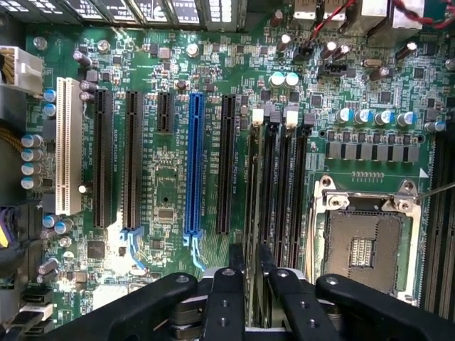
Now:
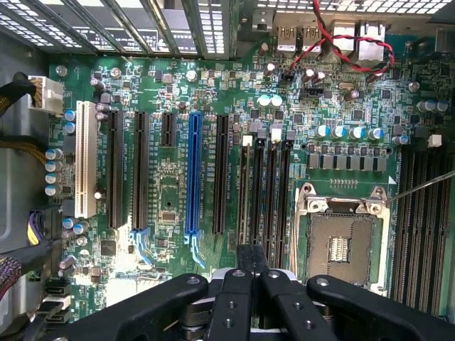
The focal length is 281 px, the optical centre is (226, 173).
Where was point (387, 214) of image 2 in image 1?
[417, 212]
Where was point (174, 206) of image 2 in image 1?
[172, 202]
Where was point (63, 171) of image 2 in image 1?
[43, 161]
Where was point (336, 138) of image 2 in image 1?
[360, 124]
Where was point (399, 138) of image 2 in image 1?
[433, 124]
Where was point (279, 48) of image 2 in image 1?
[296, 16]
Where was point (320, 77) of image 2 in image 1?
[343, 50]
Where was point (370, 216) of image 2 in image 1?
[399, 214]
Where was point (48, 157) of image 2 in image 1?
[25, 144]
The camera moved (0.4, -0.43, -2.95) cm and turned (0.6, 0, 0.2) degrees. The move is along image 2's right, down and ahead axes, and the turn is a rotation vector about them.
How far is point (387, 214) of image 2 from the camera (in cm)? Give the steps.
Match in image 1: (417, 212)
Lens distortion: small
Without the rotation = (417, 212) rotated by (-0.6, 0, -0.2) degrees = (417, 214)
Parallax in x = 417 − 387 = 30 px
Pixels from centre = 417 − 226 = 191 px
Depth = (focal length × move right − pixels from centre × move ahead) ÷ parallax = (281 × 0.4 − 191 × (-2.95)) ÷ 30 = (112.4 − (-563.45)) ÷ 30 = 675.85 ÷ 30 = 22.5 cm
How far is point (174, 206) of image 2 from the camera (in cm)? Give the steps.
Match in image 1: (172, 202)
Lens distortion: small
Without the rotation = (172, 202) rotated by (-0.6, 0, -0.2) degrees = (172, 205)
Parallax in x = 172 − 174 = -2 px, too small to triangulate
Estimated depth ≈ 21.6 cm
